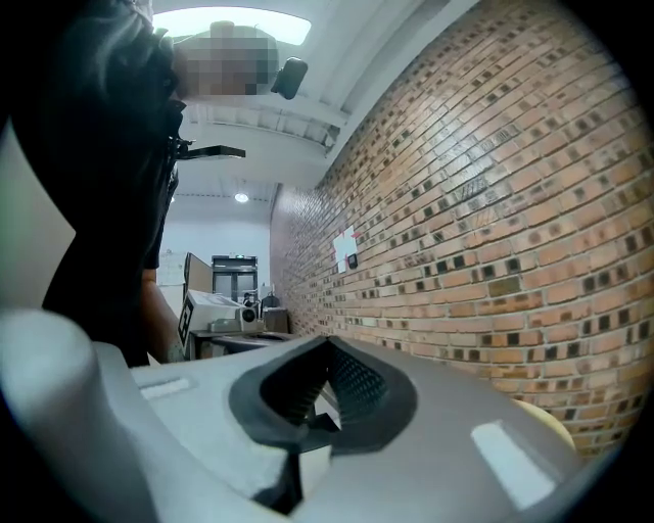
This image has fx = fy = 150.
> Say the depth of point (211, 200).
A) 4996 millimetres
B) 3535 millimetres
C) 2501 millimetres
A
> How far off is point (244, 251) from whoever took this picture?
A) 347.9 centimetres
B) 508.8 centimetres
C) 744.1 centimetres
B
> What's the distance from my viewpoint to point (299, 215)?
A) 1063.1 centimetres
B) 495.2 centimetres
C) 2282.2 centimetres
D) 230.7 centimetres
D
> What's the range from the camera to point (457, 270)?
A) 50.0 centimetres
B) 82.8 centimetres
A
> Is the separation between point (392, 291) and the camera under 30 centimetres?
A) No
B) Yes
A
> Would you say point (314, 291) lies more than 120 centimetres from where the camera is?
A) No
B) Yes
B
